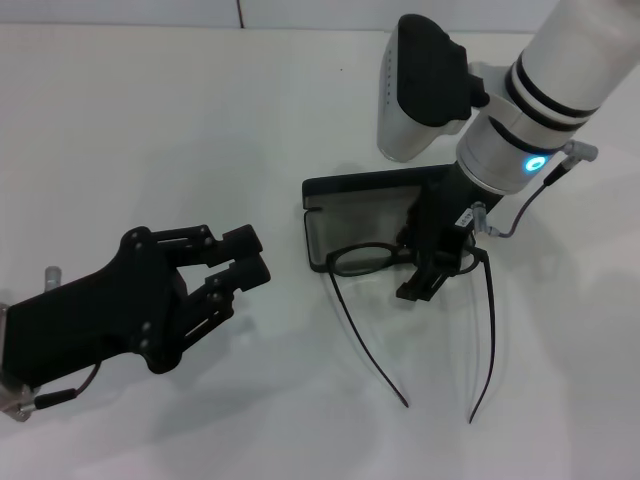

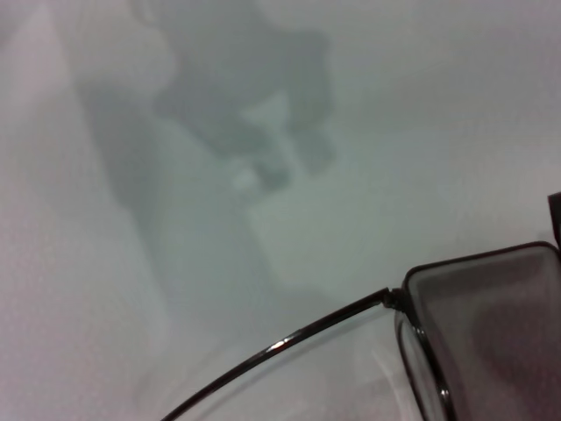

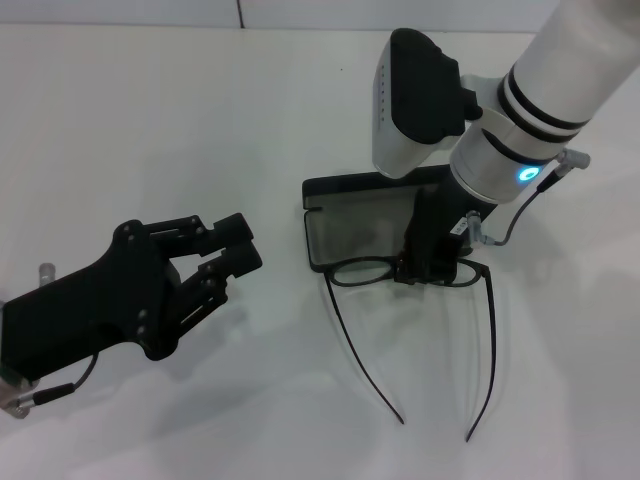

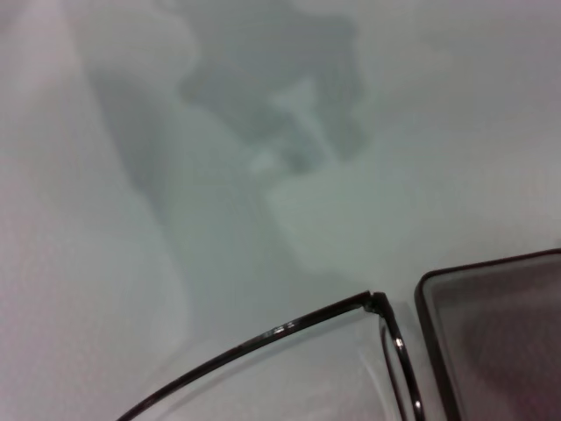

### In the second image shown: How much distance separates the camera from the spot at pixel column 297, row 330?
around 235 mm

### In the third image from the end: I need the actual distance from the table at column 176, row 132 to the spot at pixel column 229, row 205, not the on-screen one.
around 51 mm

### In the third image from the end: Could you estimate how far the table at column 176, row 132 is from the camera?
around 275 mm

